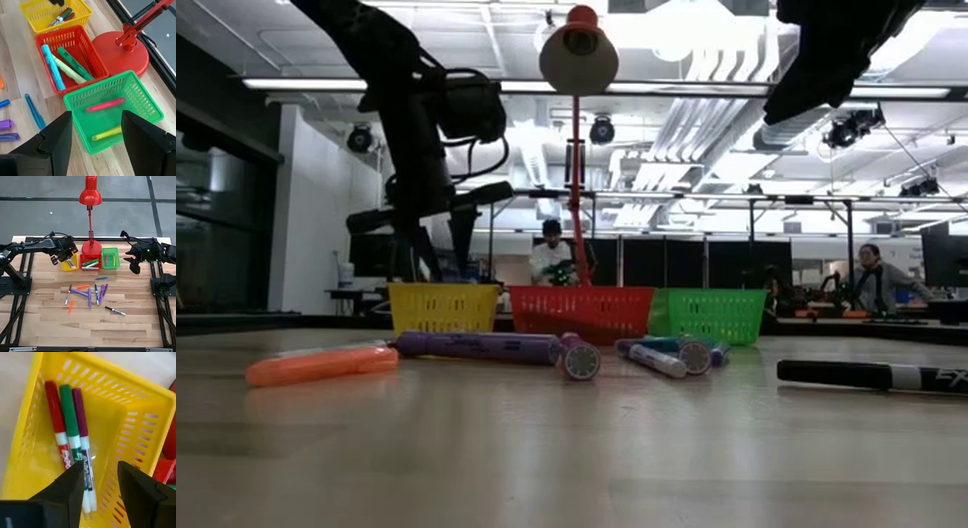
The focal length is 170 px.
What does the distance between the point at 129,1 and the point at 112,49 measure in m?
1.807

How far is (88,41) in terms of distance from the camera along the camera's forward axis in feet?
1.252

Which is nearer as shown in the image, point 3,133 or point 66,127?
point 66,127

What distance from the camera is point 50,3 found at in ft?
1.500

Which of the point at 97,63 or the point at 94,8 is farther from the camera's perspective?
the point at 94,8

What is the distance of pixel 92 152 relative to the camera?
0.268 m

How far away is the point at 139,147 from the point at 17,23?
486 millimetres

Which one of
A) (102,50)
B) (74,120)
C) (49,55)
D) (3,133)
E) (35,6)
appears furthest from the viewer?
(35,6)

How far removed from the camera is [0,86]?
36.4 cm

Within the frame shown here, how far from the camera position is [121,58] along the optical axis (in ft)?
1.315

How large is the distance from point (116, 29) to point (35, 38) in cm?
23.2

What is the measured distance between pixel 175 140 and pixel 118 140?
22.8cm

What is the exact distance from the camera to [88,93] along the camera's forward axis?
33.8 cm

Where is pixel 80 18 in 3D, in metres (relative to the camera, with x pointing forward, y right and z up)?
(0.413, -0.020, 0.167)

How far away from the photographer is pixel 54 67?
37.0 cm

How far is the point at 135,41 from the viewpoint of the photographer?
397 mm

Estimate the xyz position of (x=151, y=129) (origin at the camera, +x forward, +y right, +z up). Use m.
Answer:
(0.077, 0.028, -0.019)

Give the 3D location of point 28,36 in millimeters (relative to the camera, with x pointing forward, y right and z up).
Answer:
(445, -156, 136)

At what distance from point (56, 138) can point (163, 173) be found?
42 mm

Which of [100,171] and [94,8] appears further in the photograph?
[94,8]

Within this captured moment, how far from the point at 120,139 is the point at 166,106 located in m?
0.159

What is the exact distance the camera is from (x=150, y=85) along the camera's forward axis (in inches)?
15.97

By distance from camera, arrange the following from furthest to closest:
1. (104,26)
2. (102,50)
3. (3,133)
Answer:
(104,26) → (102,50) → (3,133)
